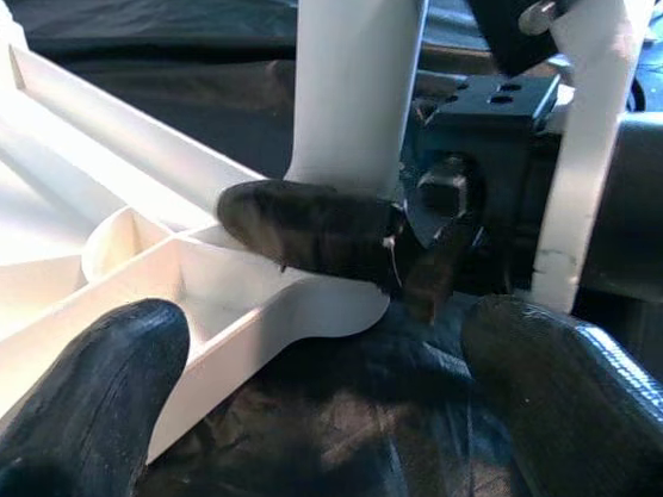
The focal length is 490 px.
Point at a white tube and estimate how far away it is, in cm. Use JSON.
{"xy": [359, 44], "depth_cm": 13.1}
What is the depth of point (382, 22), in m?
0.127
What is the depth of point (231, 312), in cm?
18.1
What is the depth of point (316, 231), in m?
0.146
